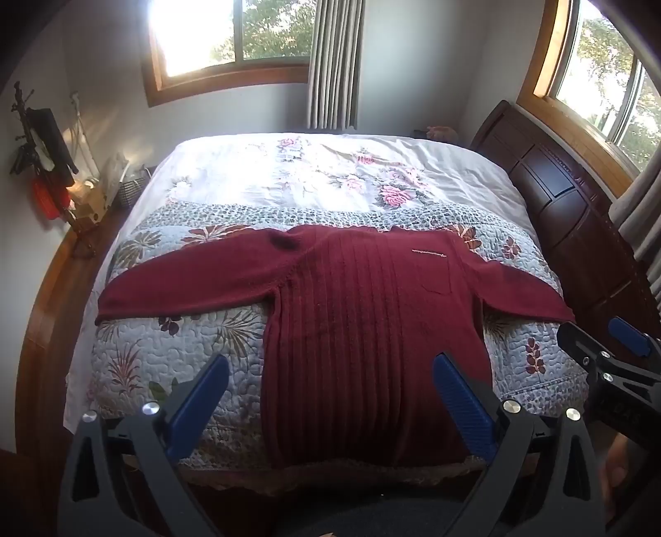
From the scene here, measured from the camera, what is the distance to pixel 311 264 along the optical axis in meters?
0.485

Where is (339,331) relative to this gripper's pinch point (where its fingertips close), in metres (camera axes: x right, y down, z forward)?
(0.015, 0.047, 0.275)

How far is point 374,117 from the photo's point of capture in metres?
1.668

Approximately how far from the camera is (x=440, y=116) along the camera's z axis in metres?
1.640

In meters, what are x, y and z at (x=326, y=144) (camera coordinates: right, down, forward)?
(-0.022, -0.698, 1.165)

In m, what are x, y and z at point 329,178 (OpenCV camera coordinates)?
(-0.003, -0.444, 1.035)

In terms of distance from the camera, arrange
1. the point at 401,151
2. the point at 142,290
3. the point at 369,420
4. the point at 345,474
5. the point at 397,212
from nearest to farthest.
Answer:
the point at 369,420 < the point at 142,290 < the point at 345,474 < the point at 397,212 < the point at 401,151

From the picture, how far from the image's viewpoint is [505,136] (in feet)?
3.557

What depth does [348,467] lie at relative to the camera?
44.1cm

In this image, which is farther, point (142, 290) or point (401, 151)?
point (401, 151)

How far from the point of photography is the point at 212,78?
1.322 m

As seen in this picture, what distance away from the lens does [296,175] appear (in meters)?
1.029

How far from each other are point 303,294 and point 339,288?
6.6cm

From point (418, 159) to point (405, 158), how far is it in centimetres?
6.8

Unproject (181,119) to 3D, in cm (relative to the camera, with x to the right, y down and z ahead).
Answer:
(-125.2, -136.4, 153.2)

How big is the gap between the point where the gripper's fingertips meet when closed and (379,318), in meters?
0.303

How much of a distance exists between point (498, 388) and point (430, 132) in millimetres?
1859

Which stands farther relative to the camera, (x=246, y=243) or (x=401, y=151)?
(x=401, y=151)

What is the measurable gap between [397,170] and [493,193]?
1.572 feet

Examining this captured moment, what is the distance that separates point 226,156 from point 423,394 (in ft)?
4.314

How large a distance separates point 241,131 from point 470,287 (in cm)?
204.0

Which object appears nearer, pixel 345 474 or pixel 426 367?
pixel 426 367

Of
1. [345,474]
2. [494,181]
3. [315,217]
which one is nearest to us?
[345,474]

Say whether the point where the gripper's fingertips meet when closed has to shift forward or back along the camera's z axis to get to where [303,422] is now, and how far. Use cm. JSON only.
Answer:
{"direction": "forward", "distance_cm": 22.2}

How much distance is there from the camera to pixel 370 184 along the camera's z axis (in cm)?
101.4

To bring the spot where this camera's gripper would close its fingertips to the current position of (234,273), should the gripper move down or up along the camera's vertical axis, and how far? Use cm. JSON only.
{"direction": "up", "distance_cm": 5.0}

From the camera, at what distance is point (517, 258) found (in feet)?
1.915
